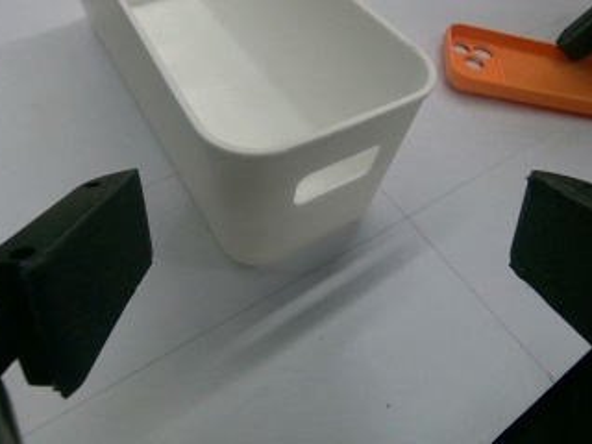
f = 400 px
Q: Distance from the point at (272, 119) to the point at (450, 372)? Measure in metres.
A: 0.179 m
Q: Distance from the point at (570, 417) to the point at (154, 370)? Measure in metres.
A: 0.186 m
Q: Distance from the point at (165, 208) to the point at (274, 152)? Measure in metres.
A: 0.117 m
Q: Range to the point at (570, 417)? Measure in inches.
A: 6.9 in
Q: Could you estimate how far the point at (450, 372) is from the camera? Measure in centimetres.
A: 18.2 cm
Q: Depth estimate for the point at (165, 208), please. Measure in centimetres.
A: 21.9 cm
